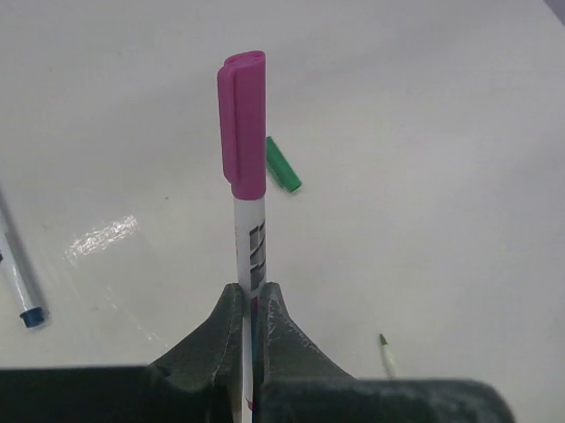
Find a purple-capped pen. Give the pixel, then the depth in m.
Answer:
(249, 253), 0.132 m

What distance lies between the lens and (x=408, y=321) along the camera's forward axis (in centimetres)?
28.1

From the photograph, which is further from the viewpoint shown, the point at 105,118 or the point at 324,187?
the point at 324,187

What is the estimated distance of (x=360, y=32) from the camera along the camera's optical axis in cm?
36.9

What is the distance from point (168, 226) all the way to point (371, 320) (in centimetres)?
14.8

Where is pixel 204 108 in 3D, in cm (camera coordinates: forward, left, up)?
(29.3, 5.6, 7.4)

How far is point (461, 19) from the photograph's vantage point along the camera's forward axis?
1.383 ft

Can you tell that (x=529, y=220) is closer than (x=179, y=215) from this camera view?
No

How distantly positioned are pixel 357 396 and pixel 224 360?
2.07 inches

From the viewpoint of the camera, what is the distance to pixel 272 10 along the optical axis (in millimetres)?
347

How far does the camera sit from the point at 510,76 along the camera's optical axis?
1.350 feet

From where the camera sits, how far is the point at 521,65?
0.424m

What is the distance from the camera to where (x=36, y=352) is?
0.210 m

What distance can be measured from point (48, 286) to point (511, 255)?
1.094ft

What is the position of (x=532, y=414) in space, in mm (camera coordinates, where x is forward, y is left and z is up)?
(283, -177, -144)

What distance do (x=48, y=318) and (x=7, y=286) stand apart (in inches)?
1.09

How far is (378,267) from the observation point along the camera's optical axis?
0.289 meters

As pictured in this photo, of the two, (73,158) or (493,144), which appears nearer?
(73,158)

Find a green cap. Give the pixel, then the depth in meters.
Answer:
[283, 164], 0.285 meters
